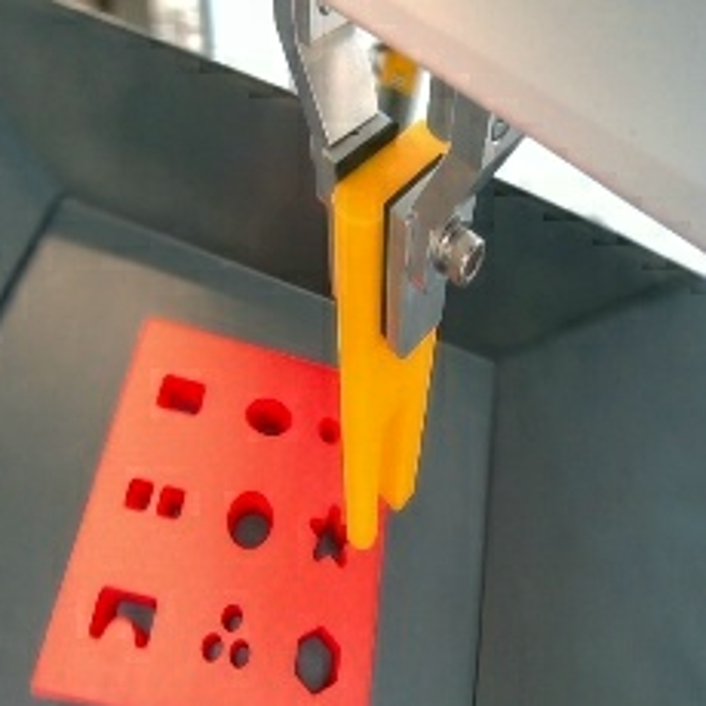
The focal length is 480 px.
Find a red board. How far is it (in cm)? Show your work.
Pixel: (213, 578)
Endpoints: (90, 507), (379, 564)
Apparent size = sqrt((379 - 90)**2 + (564 - 507)**2) = 295 px
True size ~ 22.5 cm
Depth = focal length * true size / apparent size = 480 * 22.5 / 295 = 36.6 cm
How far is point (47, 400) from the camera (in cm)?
42.9
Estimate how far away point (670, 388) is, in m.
0.403
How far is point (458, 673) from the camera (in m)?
0.417
